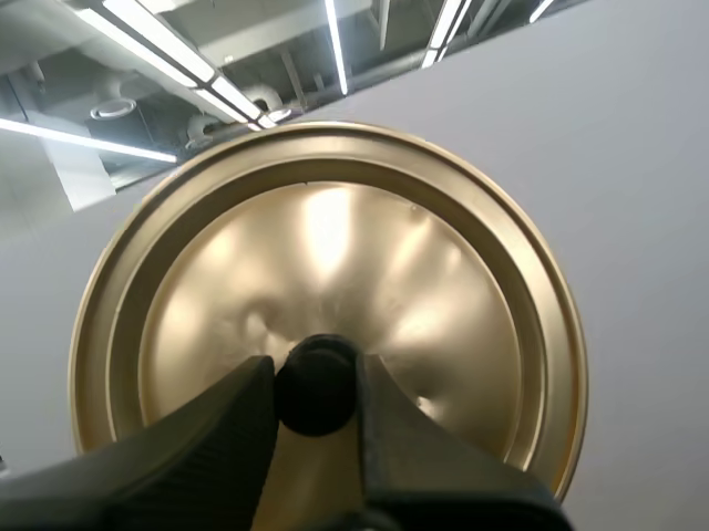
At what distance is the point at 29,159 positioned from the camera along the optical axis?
3.230 meters

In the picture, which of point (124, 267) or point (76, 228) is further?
point (76, 228)

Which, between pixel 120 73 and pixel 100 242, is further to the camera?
pixel 120 73

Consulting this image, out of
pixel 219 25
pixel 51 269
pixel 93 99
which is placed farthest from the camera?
pixel 93 99

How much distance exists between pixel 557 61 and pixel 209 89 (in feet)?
10.585

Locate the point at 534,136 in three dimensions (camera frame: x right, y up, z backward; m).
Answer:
(0.159, 0.118, -0.395)

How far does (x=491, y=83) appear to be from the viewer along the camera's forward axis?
0.386m

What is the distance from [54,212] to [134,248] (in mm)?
3909

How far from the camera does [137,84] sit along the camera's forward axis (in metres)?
3.348

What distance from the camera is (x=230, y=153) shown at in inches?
6.24

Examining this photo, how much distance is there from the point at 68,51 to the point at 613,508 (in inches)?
134.45

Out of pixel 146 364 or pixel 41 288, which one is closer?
pixel 146 364

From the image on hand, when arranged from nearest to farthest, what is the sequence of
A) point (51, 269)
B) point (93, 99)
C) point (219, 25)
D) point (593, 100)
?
point (593, 100)
point (51, 269)
point (219, 25)
point (93, 99)

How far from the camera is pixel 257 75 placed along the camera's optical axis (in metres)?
3.160

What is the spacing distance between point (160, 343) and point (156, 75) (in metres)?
3.439

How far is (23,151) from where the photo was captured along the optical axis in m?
3.216

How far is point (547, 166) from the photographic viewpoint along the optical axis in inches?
15.75

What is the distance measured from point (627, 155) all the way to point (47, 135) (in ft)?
12.912

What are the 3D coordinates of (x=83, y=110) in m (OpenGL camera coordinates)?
(-2.191, 1.218, -3.352)

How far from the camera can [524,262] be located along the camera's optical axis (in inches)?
5.90

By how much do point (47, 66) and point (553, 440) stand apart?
3.597m

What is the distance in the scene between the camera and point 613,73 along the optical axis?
38.4cm

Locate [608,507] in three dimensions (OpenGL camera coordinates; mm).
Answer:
(269, -266, -466)
